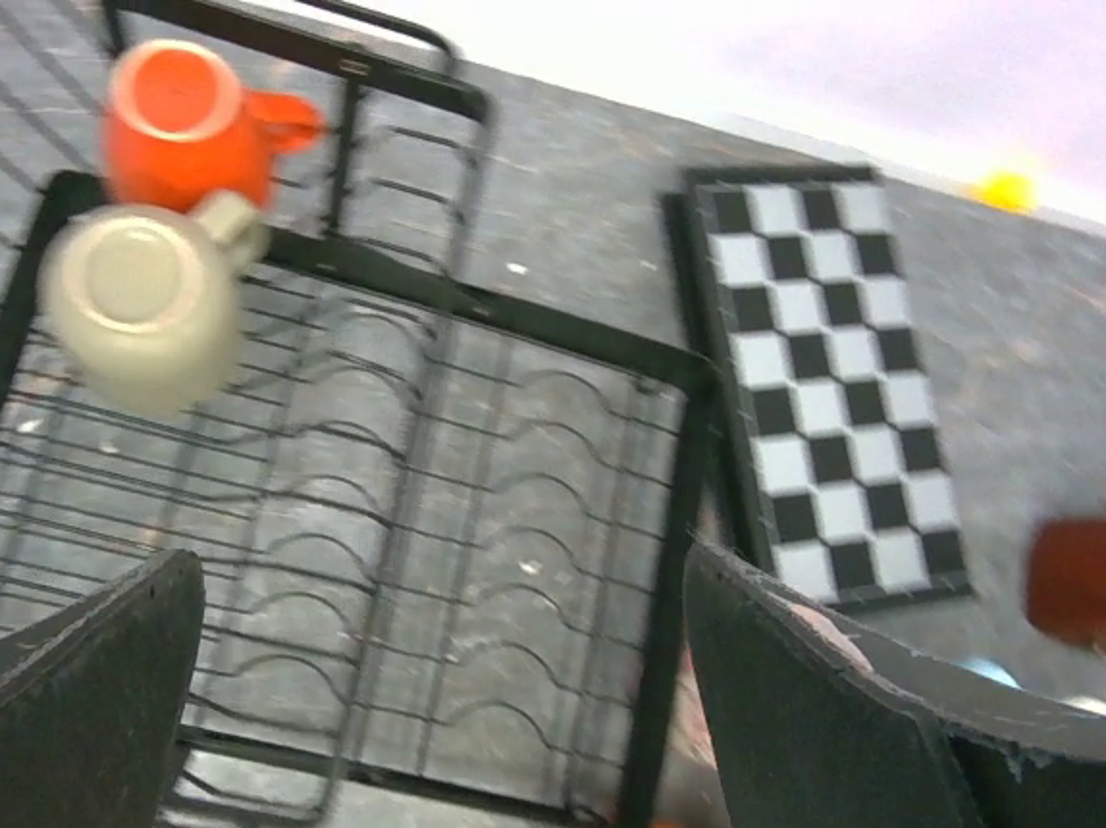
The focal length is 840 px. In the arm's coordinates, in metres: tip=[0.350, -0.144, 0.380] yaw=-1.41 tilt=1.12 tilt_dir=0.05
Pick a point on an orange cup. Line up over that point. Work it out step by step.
Orange cup: pixel (195, 133)
Where the gripper would land: (318, 631)
Gap right in the image ≈ -0.060 m
Gap up in the image ≈ 0.156 m
Image right, in the arm's axes = (cos(yaw), sin(yaw)) = (cos(-1.41), sin(-1.41)) = (0.160, -0.987)
Image up, in the arm's axes = (-sin(yaw), cos(yaw)) = (0.987, 0.160)
Move = gap right × image right + gap up × image up = -0.060 × (0.160, -0.987) + 0.156 × (0.987, 0.160) = (0.144, 0.084) m
Target = tip + move = (0.350, -0.144) + (0.144, 0.084) = (0.494, -0.060) m
Length of the move = √(0.144² + 0.084²) = 0.167 m
Lined up before moving (within 0.02 m)? 0.167 ≥ 0.02, so no
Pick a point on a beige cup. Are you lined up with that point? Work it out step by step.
Beige cup: pixel (145, 264)
Where the gripper would land: (318, 631)
Gap right in the image ≈ -0.073 m
Gap up in the image ≈ 0.107 m
Image right, in the arm's axes = (cos(yaw), sin(yaw)) = (cos(-1.41), sin(-1.41)) = (0.160, -0.987)
Image up, in the arm's axes = (-sin(yaw), cos(yaw)) = (0.987, 0.160)
Move = gap right × image right + gap up × image up = -0.073 × (0.160, -0.987) + 0.107 × (0.987, 0.160) = (0.094, 0.089) m
Target = tip + move = (0.350, -0.144) + (0.094, 0.089) = (0.444, -0.055) m
Length of the move = √(0.094² + 0.089²) = 0.129 m
Lined up (within 0.02 m)? 0.129 ≥ 0.02, so no
